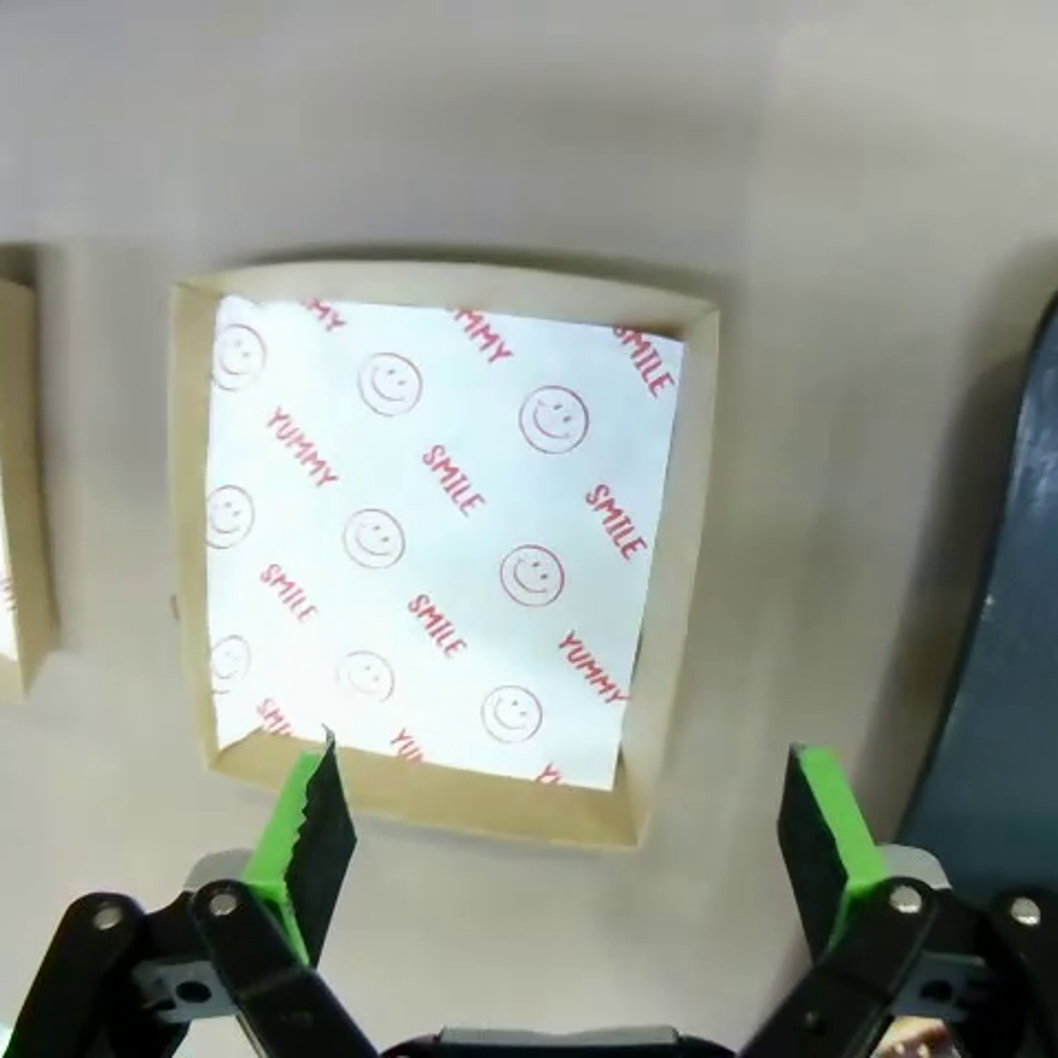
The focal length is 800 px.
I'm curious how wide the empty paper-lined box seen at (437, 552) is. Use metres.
I'd put it at 0.139 m.
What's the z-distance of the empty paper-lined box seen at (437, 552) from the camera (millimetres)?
It's roughly 216 mm from the lens.
